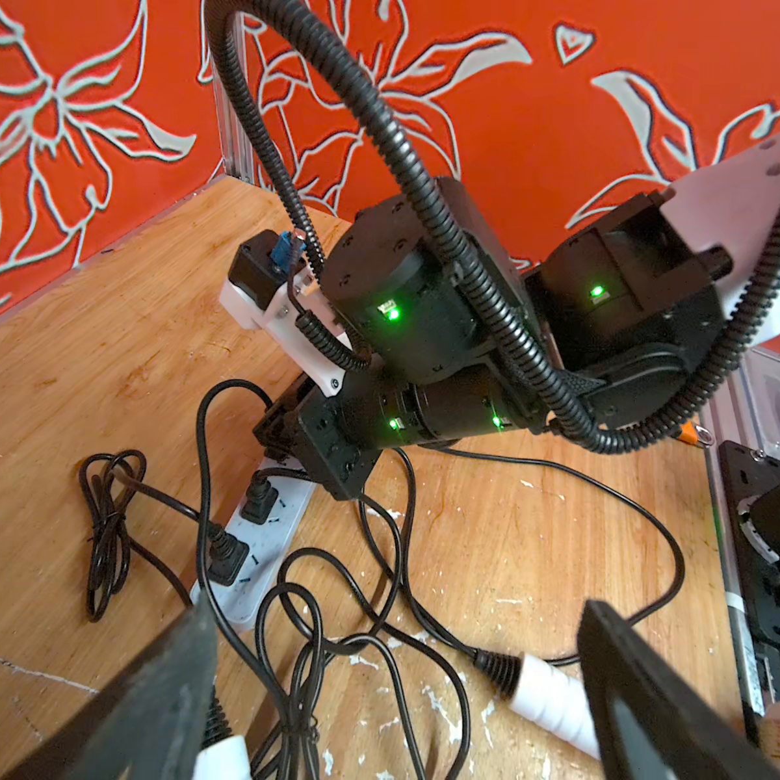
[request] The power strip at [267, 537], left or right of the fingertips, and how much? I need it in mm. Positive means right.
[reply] -91
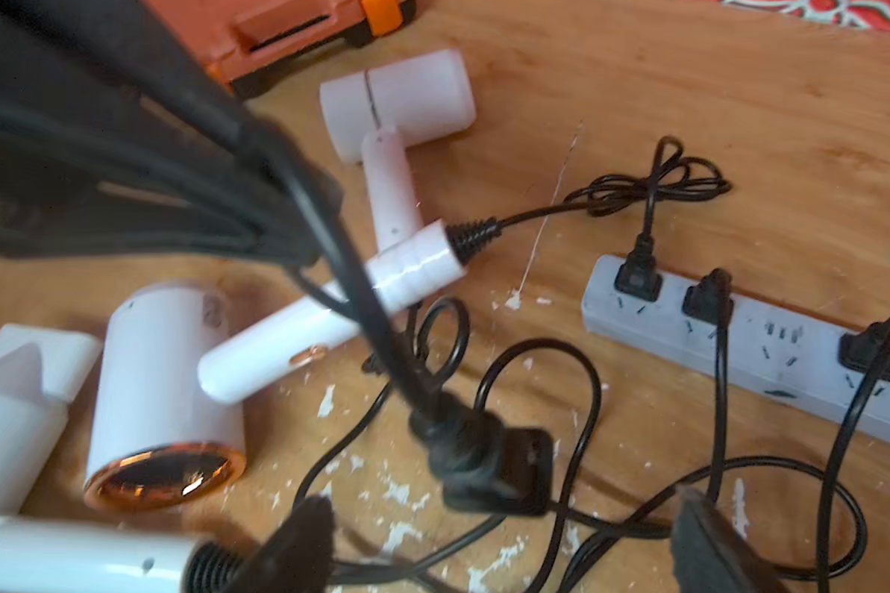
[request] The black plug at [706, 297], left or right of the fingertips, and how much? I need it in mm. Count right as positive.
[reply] 117
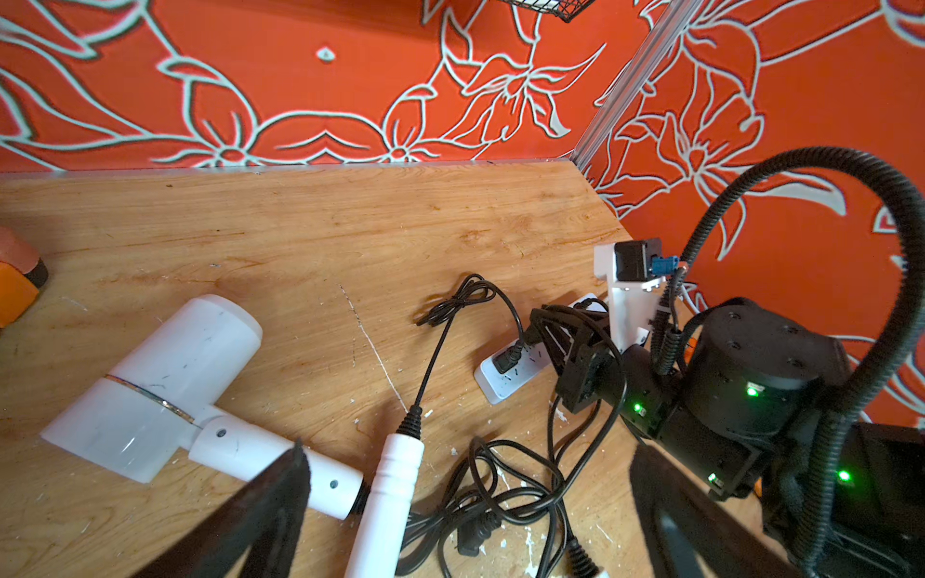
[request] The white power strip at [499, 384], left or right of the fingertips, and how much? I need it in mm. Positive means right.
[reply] 35
